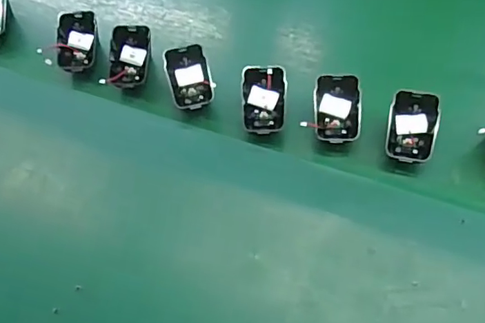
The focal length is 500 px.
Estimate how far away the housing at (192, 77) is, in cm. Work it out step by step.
Edge pixels: (181, 47), (199, 109)
True size ≈ 7.0 cm
Size in the image = √((199 − 181)² + (109 − 47)²) = 65 px
Depth = focal length × true size / size in the image = 500 × 7.0 / 65 = 53.8 cm
